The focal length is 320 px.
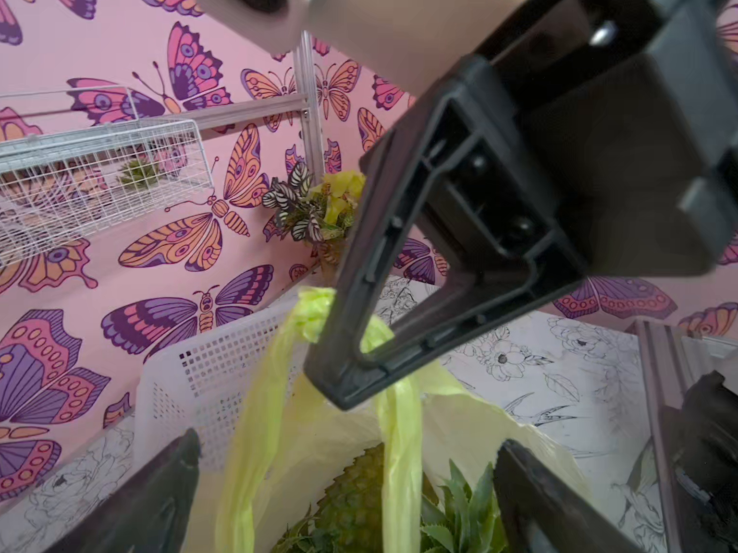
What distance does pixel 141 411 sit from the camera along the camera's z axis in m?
0.40

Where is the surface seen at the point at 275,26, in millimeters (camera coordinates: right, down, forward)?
(-29, -73, 98)

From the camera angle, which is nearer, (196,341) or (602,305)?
(196,341)

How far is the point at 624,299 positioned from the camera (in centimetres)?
65.7

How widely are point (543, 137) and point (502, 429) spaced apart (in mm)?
146

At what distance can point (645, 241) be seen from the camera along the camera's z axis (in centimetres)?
7.9

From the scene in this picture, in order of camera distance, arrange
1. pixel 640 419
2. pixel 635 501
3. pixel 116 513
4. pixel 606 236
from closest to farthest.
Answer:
pixel 116 513, pixel 606 236, pixel 635 501, pixel 640 419

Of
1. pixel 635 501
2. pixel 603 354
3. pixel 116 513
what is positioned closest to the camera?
pixel 116 513

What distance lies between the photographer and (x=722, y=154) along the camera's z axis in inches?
2.74

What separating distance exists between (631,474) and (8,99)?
0.88m

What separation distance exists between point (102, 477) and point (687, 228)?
0.64 metres

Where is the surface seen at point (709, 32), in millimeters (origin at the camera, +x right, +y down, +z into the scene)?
(63, -43, 65)

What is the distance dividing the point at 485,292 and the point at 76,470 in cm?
63.1

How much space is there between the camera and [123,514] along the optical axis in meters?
0.06

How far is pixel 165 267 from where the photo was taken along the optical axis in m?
0.57

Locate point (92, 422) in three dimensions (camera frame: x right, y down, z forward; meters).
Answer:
(-0.457, 0.226, 0.505)

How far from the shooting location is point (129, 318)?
20.91 inches

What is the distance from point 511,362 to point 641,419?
17.8 cm

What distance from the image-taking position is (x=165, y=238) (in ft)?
1.85

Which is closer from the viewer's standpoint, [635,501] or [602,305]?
[635,501]

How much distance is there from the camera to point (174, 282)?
0.59 m

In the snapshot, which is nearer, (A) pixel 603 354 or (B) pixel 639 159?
(B) pixel 639 159

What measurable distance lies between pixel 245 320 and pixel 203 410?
5.97 inches
